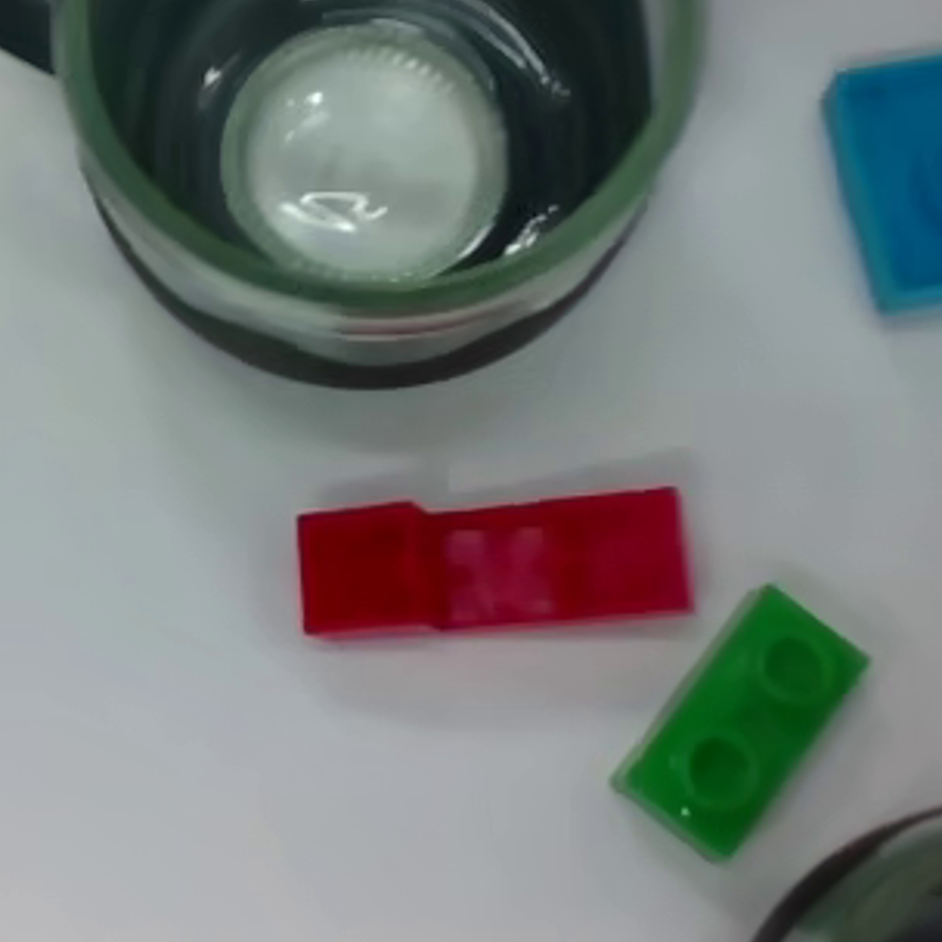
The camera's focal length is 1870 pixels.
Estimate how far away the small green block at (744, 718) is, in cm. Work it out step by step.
True size ≈ 3.3 cm
Edges: (666, 825), (817, 620)
Size in the image = √((817 − 666)² + (825 − 620)²) = 255 px
Distance from the camera = focal length × true size / size in the image = 1870 × 3.3 / 255 = 24.2 cm
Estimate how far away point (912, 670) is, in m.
0.245
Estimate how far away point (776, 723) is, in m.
0.238
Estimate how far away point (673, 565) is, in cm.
24.2
